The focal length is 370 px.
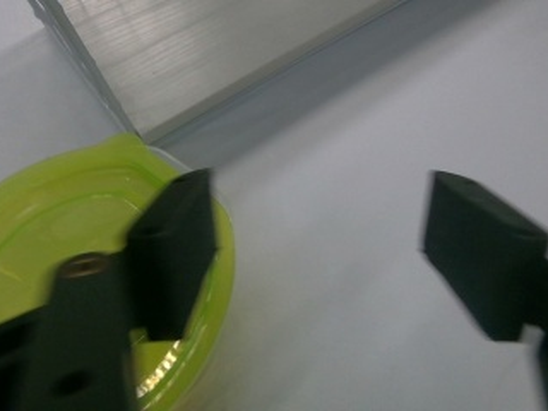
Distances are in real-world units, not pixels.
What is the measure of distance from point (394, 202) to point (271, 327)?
0.297 ft

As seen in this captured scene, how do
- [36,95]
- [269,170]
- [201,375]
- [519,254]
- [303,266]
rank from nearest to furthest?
[519,254] → [201,375] → [303,266] → [269,170] → [36,95]

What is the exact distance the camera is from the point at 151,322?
0.263 feet

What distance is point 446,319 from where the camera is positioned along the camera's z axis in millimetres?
163

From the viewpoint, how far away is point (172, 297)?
78 mm

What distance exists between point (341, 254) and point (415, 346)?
0.172ft

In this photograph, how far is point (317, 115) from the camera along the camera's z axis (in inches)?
8.92

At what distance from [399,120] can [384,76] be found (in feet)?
0.126

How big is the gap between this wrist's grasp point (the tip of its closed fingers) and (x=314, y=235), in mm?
76

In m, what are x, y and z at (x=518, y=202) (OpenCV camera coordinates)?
(0.129, -0.001, 0.189)

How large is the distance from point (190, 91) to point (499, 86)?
19.3cm

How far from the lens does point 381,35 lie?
258 millimetres

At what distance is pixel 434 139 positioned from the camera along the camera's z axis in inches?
8.35

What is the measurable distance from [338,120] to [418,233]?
0.276 feet

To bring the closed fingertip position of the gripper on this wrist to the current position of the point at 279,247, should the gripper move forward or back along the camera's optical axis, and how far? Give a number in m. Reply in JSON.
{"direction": "forward", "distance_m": 0.074}

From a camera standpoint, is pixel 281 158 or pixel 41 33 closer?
pixel 281 158

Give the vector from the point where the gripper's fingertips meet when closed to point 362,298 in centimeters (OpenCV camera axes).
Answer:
(2.4, 3.7, 5.8)

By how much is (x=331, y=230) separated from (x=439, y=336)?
0.069 metres

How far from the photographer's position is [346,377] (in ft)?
0.504

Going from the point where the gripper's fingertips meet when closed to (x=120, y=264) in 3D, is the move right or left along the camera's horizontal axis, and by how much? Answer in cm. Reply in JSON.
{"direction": "left", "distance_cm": 4.7}

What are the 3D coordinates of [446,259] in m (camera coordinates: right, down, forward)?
(0.046, 0.014, 0.097)

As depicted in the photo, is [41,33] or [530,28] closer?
[530,28]

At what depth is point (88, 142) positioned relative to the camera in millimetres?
227

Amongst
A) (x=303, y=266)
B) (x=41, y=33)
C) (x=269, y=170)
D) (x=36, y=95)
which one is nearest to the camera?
(x=303, y=266)

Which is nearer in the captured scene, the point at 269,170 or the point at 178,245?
the point at 178,245

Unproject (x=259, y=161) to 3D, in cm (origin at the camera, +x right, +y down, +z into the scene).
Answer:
(-0.8, -2.5, 21.2)

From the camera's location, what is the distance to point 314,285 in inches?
6.87
